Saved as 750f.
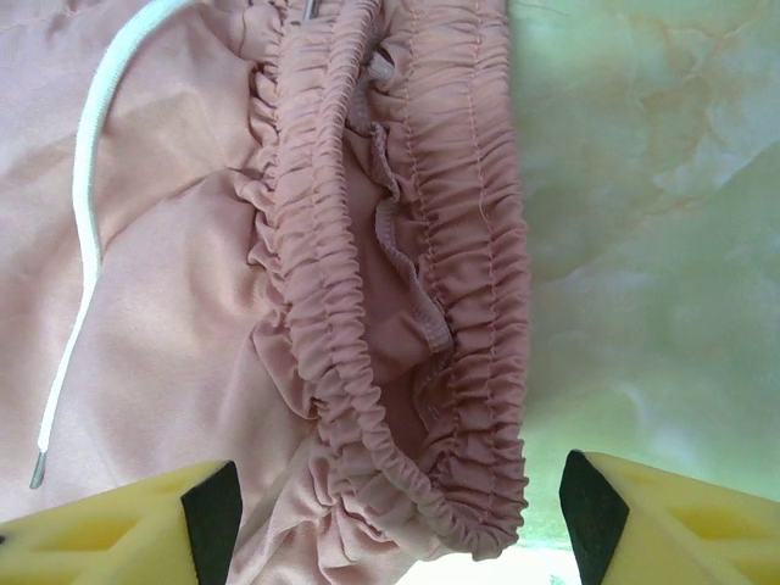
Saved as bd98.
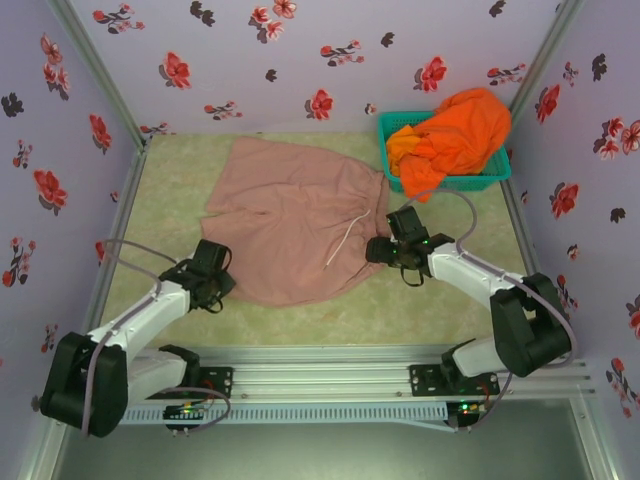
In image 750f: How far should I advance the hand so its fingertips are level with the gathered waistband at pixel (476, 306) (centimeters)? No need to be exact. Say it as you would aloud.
Five centimetres
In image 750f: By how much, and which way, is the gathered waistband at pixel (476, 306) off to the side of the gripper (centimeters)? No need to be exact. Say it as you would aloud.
Right: two centimetres
